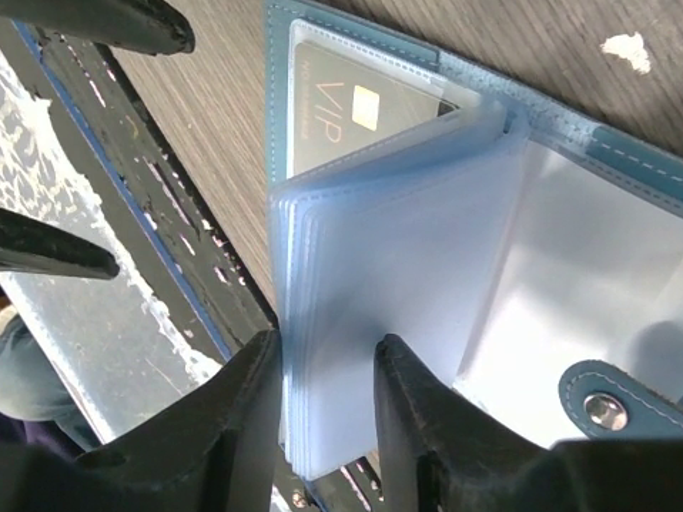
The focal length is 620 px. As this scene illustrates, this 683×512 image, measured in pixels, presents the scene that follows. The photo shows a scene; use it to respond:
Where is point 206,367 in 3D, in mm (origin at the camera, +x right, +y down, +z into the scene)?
(-80, 66, 364)

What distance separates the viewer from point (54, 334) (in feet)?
2.086

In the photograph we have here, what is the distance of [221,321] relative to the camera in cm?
32.7

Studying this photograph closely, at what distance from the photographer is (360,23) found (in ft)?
0.526

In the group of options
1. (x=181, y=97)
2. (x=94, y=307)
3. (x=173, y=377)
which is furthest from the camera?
(x=94, y=307)

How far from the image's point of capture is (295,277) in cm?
12.6

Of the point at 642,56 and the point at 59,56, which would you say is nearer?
the point at 642,56

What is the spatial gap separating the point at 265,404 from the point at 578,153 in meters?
0.085

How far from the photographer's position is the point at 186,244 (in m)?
0.313

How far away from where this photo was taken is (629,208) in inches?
5.10

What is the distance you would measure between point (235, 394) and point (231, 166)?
0.162 metres

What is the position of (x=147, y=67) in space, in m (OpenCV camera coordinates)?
(-0.082, -0.079, 0.260)

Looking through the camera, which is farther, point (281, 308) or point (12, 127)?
point (12, 127)

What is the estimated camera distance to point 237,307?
0.304 meters

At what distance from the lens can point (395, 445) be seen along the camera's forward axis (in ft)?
0.316

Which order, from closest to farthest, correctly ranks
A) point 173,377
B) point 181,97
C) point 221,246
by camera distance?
point 181,97
point 221,246
point 173,377

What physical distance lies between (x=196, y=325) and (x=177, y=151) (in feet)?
0.363

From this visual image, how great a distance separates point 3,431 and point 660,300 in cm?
89.2

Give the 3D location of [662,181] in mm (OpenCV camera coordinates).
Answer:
(64, -15, 124)

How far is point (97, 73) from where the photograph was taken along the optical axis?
0.297 metres

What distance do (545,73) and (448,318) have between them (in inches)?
2.53

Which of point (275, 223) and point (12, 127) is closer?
point (275, 223)

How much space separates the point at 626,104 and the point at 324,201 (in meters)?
0.066
